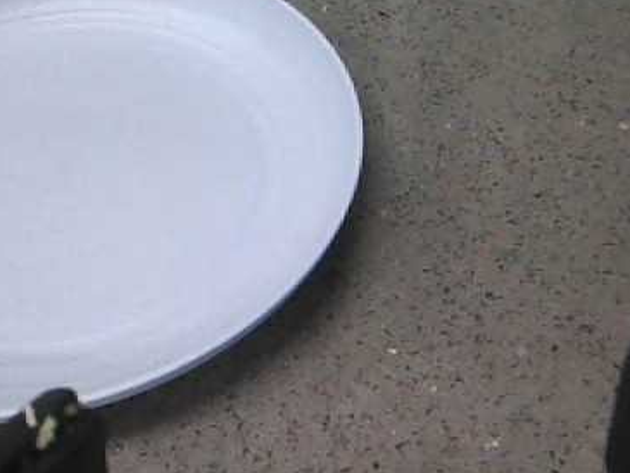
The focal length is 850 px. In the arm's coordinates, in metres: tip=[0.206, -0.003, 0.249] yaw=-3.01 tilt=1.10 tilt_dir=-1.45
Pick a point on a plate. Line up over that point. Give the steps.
Plate: pixel (73, 164)
Where the gripper would land: below the image
Offset right in the image: about -0.104 m
Offset up in the image: about 0.183 m
Image right, in the arm's axes = (cos(yaw), sin(yaw)) = (cos(-3.01), sin(-3.01)) = (-0.991, -0.131)
Image up, in the arm's axes = (-sin(yaw), cos(yaw)) = (0.131, -0.991)
Move = offset right * image right + offset up * image up = -0.104 * (-0.991, -0.131) + 0.183 * (0.131, -0.991) = (0.127, -0.168) m
New position = tip + move = (0.206, -0.003) + (0.127, -0.168) = (0.333, -0.171) m
Length of the move = sqrt(0.127^2 + (-0.168)^2) = 0.211 m
Already lined up (within 0.02 m)? 0.211 >= 0.02, so no
